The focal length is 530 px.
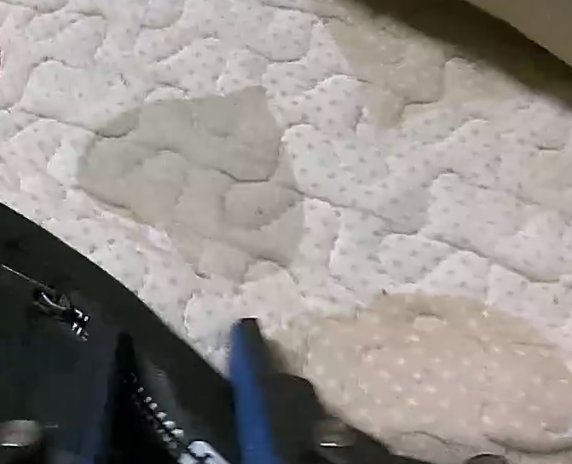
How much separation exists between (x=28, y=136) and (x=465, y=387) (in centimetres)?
14.9

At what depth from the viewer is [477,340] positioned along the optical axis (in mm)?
126

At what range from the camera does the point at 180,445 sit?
0.330ft

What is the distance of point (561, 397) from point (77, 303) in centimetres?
12.4

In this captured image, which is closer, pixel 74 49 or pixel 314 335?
pixel 314 335

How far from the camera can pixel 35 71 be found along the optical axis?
16.2cm

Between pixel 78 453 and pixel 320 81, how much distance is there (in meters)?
0.128

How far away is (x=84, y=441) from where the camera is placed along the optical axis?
7.4 centimetres

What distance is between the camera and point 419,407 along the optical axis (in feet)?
0.387

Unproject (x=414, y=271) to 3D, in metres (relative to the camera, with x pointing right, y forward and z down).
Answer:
(0.035, 0.141, 0.011)

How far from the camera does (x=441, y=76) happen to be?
6.34 inches

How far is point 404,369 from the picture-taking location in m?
0.122

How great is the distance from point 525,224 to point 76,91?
0.149 metres

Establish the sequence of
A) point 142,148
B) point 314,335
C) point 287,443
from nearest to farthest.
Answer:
point 287,443 < point 314,335 < point 142,148

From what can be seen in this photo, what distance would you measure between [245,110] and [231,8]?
1.66 inches

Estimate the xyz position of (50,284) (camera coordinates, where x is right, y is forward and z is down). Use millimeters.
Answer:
(-58, 120, 14)

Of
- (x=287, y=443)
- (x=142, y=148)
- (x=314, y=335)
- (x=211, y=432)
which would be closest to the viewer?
(x=287, y=443)

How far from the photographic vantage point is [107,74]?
16.2cm

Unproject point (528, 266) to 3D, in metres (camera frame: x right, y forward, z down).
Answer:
(0.071, 0.141, 0.011)

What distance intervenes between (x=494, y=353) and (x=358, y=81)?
0.091 m

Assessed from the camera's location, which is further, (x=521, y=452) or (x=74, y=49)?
(x=74, y=49)

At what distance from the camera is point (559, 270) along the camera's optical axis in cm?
14.0

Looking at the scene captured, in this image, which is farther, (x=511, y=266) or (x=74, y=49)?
(x=74, y=49)
